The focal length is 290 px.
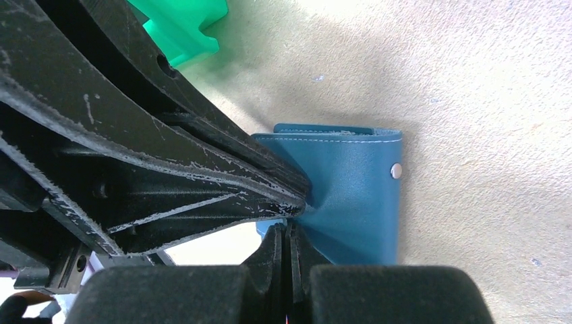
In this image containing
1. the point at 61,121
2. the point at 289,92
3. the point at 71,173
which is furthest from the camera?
the point at 289,92

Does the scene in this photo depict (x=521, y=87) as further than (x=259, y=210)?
No

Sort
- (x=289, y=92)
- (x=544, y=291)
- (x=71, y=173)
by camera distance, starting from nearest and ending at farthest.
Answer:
(x=71, y=173) < (x=544, y=291) < (x=289, y=92)

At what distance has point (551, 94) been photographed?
0.094 metres

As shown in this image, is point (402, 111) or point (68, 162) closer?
point (68, 162)

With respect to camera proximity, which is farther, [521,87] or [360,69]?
[360,69]

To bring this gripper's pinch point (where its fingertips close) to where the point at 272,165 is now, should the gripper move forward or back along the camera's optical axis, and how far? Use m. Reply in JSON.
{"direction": "back", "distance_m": 0.023}

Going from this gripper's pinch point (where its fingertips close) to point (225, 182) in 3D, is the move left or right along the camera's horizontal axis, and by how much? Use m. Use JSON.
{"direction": "left", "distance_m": 0.021}

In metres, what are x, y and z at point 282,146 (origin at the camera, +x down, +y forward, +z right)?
(-0.009, 0.142, -0.004)

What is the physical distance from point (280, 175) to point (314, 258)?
43 mm

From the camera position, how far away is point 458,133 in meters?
0.114

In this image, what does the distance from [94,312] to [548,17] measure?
5.22 inches

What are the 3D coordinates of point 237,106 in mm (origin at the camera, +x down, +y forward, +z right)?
(-37, 182, -33)

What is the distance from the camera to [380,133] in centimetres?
12.3

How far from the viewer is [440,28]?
0.108 metres

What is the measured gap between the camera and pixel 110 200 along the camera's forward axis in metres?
0.105

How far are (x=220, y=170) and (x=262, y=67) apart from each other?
0.084m

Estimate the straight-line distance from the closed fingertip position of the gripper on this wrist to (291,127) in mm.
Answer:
47

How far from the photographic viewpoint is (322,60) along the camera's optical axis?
14.0 cm

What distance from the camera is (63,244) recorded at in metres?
0.105

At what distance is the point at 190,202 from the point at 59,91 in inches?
2.31

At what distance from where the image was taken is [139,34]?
9.3 cm

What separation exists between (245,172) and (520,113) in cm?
9.9

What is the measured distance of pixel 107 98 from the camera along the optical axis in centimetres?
7.5

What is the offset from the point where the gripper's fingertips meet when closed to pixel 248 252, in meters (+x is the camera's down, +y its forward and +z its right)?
(0.037, 0.068, -0.030)

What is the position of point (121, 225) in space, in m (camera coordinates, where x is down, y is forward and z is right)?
(0.022, 0.105, -0.062)

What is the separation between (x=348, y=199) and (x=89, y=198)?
0.097 meters
